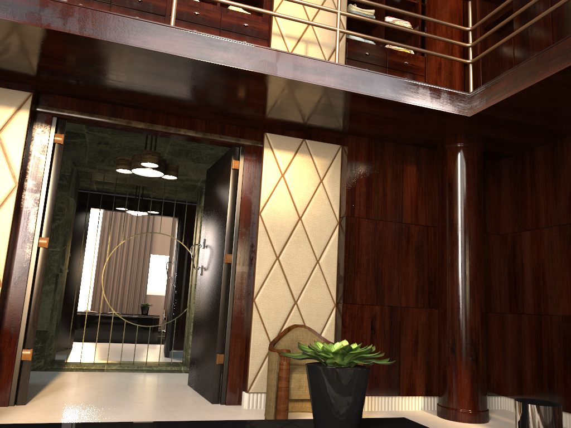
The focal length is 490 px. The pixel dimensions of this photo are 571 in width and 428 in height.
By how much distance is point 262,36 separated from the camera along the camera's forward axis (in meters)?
3.69

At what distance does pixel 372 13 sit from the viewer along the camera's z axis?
4157 mm

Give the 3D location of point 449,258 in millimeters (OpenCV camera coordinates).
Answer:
(1125, 304, 3387)

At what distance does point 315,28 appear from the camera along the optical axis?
3.77 meters

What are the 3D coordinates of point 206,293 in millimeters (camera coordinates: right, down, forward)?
(-607, 611, 3776)

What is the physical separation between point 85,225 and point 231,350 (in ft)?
7.64

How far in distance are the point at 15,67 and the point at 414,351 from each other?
10.3 ft

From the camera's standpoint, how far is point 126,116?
334 centimetres

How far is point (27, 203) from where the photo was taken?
3.06m

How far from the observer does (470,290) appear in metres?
3.30

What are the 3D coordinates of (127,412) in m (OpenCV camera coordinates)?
(-0.93, 1.16, 2.90)

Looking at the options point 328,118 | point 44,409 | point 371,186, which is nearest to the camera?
point 44,409

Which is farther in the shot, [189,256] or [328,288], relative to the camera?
[189,256]

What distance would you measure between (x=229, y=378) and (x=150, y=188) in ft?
8.09

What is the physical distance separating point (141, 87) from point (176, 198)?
7.32 ft

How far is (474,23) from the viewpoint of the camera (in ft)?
13.7

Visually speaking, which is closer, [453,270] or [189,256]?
[453,270]

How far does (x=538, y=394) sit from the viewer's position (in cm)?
339

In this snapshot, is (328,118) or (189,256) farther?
(189,256)

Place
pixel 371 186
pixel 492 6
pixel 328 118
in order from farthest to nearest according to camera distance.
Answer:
pixel 492 6 > pixel 371 186 > pixel 328 118

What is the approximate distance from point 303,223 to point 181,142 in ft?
4.95

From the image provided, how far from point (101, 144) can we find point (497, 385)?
3878 mm

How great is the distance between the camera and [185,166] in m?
4.91
